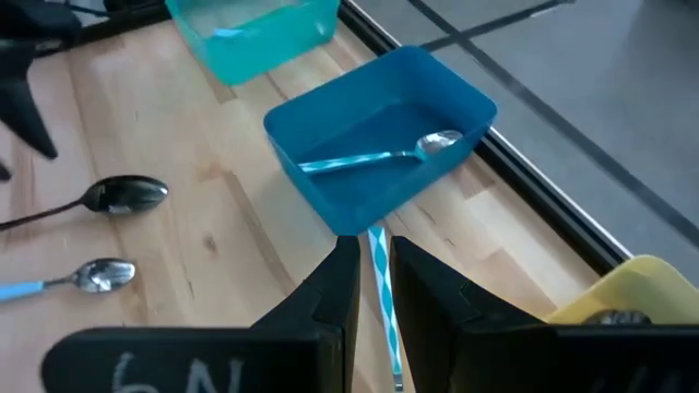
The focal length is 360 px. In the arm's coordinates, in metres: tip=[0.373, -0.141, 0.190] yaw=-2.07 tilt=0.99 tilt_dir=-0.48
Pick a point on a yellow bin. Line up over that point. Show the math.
Yellow bin: at (644, 288)
Where the gripper would land: (369, 370)
Gap right in the image ≈ 0.193 m
Gap up in the image ≈ 0.043 m
Image right, in the arm's axes = (cos(yaw), sin(yaw)) = (cos(-2.07), sin(-2.07)) = (-0.479, -0.878)
Image up, in the arm's axes = (-sin(yaw), cos(yaw)) = (0.878, -0.479)
Move = gap right * image right + gap up * image up = 0.193 * (-0.479, -0.878) + 0.043 * (0.878, -0.479) = (-0.055, -0.190) m
Target = tip + move = (0.373, -0.141) + (-0.055, -0.190) = (0.318, -0.331) m
Distance to move = sqrt((-0.055)^2 + (-0.190)^2) = 0.198 m
Lined up already (within 0.02 m)? 0.198 >= 0.02, so no
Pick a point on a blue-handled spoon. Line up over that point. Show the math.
Blue-handled spoon: at (382, 286)
Where the gripper would land: (369, 370)
Gap right in the image ≈ 0.013 m
Gap up in the image ≈ 0.058 m
Image right, in the arm's axes = (cos(yaw), sin(yaw)) = (cos(-2.07), sin(-2.07)) = (-0.479, -0.878)
Image up, in the arm's axes = (-sin(yaw), cos(yaw)) = (0.878, -0.479)
Move = gap right * image right + gap up * image up = 0.013 * (-0.479, -0.878) + 0.058 * (0.878, -0.479) = (0.045, -0.039) m
Target = tip + move = (0.373, -0.141) + (0.045, -0.039) = (0.418, -0.180) m
Distance to move = sqrt(0.045^2 + (-0.039)^2) = 0.060 m
Lined up already (within 0.02 m)? 0.060 >= 0.02, so no
